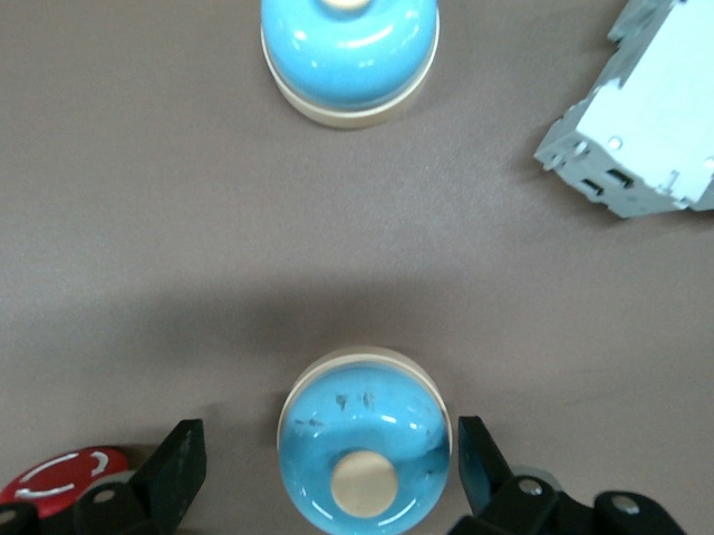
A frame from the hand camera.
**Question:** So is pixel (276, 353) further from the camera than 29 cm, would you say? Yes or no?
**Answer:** no

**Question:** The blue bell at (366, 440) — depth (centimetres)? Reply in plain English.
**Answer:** From the lens, the blue bell at (366, 440) is about 13.3 cm away.

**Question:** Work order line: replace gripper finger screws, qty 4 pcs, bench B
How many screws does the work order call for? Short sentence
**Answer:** The work order calls for 4 pcs.

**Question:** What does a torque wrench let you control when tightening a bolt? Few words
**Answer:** How much torque is applied

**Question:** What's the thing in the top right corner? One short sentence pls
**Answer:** It's a pale boxy plastic housing with small slots in its end.

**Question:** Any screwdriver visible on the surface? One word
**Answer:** No

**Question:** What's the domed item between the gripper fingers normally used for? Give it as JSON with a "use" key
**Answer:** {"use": "pressing the top button to ring for attention"}

